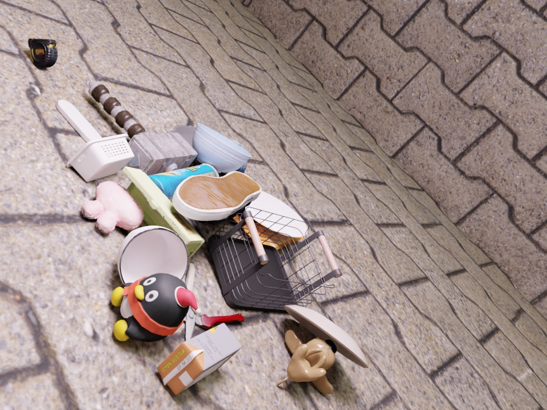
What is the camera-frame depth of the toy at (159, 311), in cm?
77.4
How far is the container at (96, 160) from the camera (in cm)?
101.3
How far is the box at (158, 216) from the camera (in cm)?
96.9
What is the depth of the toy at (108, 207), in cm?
93.4
